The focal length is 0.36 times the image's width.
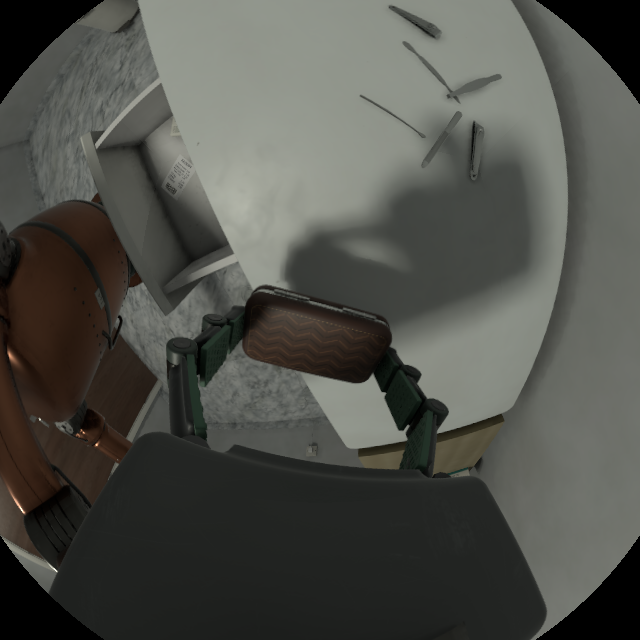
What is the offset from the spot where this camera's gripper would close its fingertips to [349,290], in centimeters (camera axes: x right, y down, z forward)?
(3.5, -5.0, 6.6)

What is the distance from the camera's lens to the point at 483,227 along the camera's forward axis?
0.179 m

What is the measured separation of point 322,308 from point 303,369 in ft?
0.181

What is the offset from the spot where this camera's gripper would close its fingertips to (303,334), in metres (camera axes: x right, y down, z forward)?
(-0.006, -0.010, -0.010)

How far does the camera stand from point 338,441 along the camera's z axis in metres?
1.625

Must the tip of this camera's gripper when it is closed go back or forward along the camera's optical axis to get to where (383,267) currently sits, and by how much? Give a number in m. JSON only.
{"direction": "forward", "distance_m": 0.048}

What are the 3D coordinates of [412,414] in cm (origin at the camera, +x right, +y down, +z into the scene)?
(5.2, 5.3, 11.7)

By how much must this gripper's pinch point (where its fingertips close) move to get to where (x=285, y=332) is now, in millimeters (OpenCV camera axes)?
(-19, -12, -10)

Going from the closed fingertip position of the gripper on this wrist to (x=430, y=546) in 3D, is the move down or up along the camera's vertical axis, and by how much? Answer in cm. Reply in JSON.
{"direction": "down", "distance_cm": 2.3}

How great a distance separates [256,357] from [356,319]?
0.271ft

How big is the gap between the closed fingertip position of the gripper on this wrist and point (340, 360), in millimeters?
23

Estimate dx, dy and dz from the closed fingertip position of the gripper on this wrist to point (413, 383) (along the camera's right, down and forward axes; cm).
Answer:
(6.2, 1.9, -3.8)

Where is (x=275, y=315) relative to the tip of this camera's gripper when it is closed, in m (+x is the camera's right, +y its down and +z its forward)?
(-0.024, -0.023, -0.018)

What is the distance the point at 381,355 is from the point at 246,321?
0.100 metres

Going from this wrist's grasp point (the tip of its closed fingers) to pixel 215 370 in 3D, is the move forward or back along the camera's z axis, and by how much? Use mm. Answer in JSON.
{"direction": "back", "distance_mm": 48}

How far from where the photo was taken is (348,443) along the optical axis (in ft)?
1.477

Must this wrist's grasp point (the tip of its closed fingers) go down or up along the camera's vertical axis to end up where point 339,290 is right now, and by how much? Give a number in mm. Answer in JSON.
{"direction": "up", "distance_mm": 50}

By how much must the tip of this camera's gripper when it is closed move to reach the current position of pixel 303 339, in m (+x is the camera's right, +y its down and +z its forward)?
(-0.006, -0.007, -0.008)

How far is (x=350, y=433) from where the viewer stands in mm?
420

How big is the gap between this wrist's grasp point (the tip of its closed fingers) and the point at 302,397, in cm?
163.4
